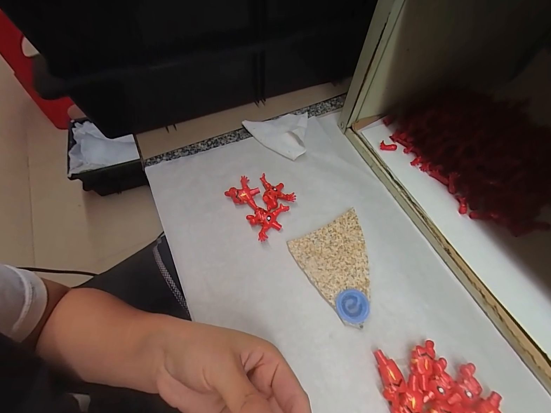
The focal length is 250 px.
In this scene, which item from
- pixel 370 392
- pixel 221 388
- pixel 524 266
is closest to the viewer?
pixel 221 388

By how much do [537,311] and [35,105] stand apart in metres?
1.729

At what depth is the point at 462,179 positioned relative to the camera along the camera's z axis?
273 millimetres

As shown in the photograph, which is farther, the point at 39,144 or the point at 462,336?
the point at 39,144

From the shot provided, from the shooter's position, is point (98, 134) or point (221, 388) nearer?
point (221, 388)

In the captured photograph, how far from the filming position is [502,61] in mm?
315

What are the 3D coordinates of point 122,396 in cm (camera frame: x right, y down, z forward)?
(-14.7, 18.3, 24.1)

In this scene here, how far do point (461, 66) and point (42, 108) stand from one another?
163.0 cm

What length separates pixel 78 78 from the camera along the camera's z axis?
236mm

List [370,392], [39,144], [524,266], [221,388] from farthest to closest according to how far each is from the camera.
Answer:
[39,144] > [524,266] > [370,392] > [221,388]

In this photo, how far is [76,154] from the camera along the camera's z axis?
3.332 ft

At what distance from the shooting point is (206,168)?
0.310m

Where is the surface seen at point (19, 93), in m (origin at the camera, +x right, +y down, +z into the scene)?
(-1.141, -0.504, 1.118)

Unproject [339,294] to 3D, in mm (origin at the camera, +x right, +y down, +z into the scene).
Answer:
(61, 84, 239)

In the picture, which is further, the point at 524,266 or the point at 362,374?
the point at 524,266

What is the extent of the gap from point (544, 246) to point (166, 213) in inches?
15.48

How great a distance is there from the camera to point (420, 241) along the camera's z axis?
272 millimetres

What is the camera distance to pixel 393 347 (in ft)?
0.737

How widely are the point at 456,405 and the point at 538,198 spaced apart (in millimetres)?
229

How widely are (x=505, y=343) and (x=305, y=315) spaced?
18.0 centimetres

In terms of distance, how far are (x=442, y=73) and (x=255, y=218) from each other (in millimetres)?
277

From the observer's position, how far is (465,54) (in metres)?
0.280

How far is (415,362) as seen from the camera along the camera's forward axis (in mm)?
211
